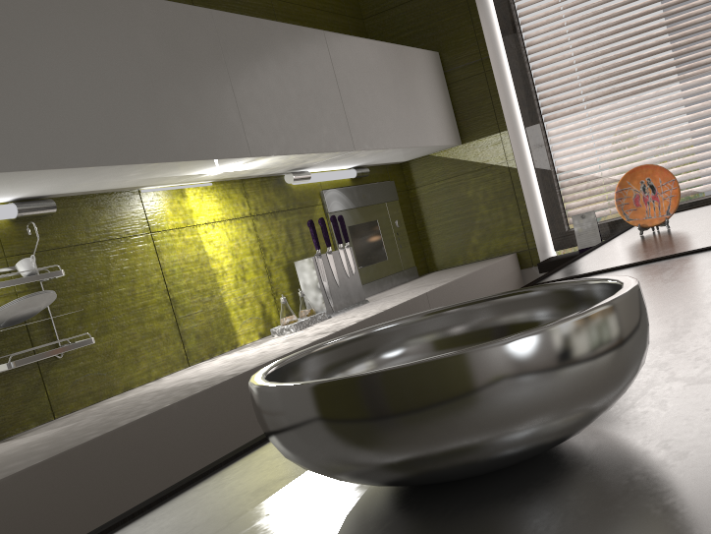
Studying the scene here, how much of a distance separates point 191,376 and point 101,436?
2.16 feet

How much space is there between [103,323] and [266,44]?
101 cm

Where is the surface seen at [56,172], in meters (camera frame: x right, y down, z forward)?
(-0.65, -0.21, 1.97)

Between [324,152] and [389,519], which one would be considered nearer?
[389,519]

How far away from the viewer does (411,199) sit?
13.8 ft

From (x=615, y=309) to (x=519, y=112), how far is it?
3717 millimetres

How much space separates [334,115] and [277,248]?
1.69 feet

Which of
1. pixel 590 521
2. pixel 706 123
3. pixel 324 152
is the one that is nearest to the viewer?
pixel 590 521

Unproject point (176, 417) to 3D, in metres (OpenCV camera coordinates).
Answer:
(-0.38, 0.32, 1.87)

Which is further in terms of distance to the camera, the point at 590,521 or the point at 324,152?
the point at 324,152

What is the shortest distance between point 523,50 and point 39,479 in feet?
10.3

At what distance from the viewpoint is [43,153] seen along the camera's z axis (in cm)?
190

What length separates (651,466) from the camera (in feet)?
1.77

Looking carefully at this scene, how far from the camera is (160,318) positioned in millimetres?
2575

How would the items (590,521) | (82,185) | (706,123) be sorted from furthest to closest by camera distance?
(706,123)
(82,185)
(590,521)

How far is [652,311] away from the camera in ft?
3.68

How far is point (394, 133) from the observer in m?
3.43

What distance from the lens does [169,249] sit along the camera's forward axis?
2.68 meters

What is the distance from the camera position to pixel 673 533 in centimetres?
43

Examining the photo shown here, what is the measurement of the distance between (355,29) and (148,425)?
9.02ft

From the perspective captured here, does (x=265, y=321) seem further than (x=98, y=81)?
Yes

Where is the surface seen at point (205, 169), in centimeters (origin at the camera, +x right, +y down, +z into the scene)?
(-43, -28, 257)

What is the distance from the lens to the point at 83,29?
82.4 inches
